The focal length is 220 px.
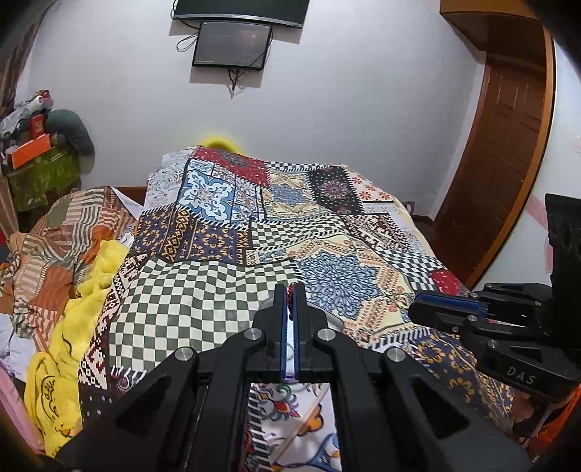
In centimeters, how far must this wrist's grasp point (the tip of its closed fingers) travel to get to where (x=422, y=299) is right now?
9.5

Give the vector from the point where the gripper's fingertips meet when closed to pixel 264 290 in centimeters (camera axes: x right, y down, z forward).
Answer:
(-3.6, 4.2, 16.6)

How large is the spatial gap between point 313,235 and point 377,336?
9.24 inches

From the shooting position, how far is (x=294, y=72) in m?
1.061

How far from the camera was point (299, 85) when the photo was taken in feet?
3.675

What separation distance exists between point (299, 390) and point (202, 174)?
482 millimetres

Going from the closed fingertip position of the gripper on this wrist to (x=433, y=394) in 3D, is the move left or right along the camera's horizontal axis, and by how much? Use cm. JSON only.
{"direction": "right", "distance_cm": 4.3}

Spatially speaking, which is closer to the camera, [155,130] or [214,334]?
[214,334]

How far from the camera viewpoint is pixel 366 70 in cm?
110.5

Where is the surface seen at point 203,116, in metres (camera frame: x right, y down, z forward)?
(-0.515, -0.689, 1.103)

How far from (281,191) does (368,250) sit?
0.361 m

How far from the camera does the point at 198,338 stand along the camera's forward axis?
8.56 inches

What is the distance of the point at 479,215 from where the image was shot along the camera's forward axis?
4.571ft

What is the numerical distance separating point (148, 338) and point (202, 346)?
2.63 inches

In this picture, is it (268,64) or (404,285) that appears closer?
(404,285)

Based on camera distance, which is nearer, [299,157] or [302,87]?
[302,87]

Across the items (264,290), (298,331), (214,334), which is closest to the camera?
(298,331)

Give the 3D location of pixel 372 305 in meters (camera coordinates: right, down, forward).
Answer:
(0.112, 0.098, 0.284)

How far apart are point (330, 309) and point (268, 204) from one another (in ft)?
1.188

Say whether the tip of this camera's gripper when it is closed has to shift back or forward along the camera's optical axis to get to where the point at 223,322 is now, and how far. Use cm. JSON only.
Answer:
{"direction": "forward", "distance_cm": 11.8}

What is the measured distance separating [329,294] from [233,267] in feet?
0.508

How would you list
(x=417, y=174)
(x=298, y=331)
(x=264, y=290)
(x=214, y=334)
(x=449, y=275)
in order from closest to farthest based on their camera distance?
(x=298, y=331) < (x=214, y=334) < (x=264, y=290) < (x=449, y=275) < (x=417, y=174)

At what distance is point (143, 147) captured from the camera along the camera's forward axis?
1.091m

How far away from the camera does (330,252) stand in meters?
0.387

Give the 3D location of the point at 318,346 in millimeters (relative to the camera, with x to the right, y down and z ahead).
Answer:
(10, 41, 74)

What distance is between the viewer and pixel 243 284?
30.1 cm

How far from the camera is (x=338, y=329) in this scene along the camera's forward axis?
23.5 cm
